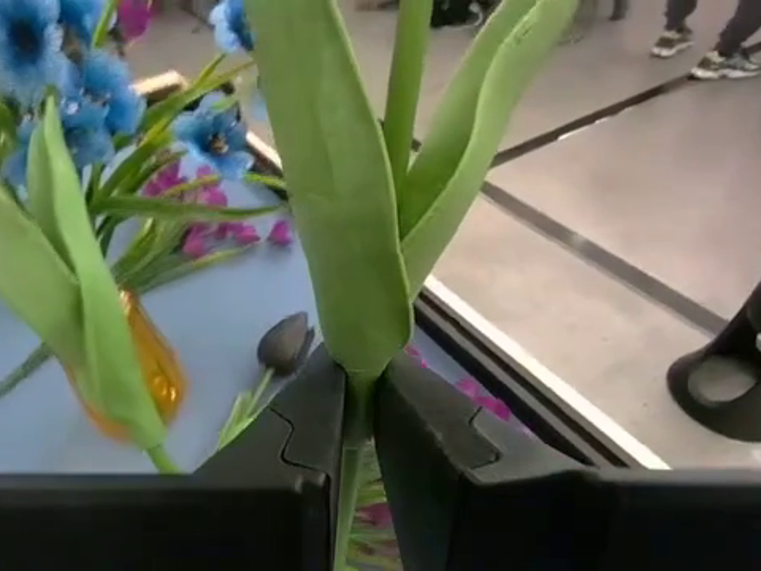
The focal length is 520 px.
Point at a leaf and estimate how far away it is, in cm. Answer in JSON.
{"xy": [328, 137], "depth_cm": 7.7}
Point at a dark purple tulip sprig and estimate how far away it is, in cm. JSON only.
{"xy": [286, 341], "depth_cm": 34.7}
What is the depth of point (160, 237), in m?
0.459
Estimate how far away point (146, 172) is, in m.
0.213
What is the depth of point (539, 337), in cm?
140.3
